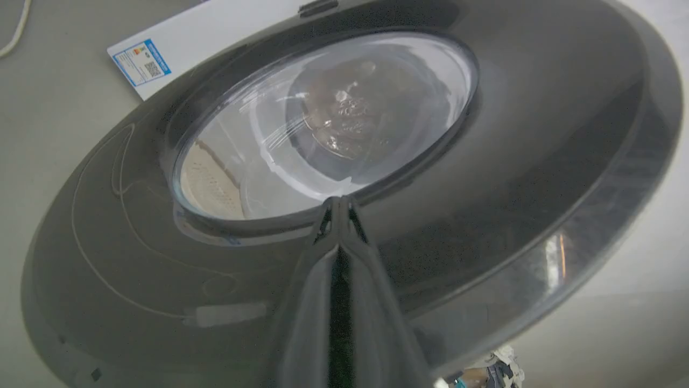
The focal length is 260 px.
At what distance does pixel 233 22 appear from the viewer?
48.1 cm

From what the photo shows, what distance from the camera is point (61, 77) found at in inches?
17.09

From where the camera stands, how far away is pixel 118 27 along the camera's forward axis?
53.6 cm

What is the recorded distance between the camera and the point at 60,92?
0.43 m

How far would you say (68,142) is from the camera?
1.442 ft

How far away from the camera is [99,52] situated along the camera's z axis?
49.8cm

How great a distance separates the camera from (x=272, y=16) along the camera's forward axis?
0.46 metres

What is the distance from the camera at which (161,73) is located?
0.53 m

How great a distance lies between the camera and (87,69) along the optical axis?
1.561 feet
